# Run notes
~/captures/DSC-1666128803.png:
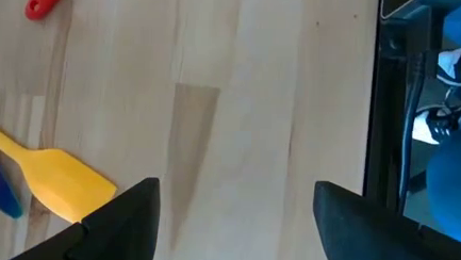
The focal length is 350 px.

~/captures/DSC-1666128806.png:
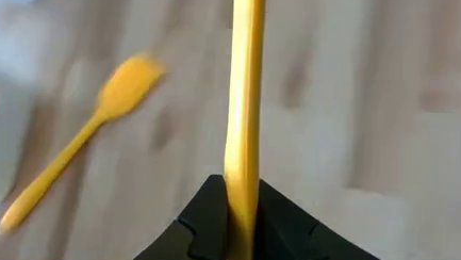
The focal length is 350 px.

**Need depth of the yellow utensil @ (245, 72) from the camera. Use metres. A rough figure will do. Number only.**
0.08

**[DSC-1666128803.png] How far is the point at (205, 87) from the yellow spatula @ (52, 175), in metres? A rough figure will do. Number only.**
0.12

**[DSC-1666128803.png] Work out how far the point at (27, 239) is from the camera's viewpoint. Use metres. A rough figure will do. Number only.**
0.23

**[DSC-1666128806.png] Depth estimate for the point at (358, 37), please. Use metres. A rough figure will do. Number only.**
0.30

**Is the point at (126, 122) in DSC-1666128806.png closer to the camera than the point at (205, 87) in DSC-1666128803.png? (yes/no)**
no

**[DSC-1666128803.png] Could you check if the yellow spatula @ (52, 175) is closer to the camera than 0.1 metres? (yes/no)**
no

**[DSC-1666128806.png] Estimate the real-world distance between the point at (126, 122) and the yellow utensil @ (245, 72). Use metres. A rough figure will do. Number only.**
0.25

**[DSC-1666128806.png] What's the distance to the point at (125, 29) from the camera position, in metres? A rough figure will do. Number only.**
0.34

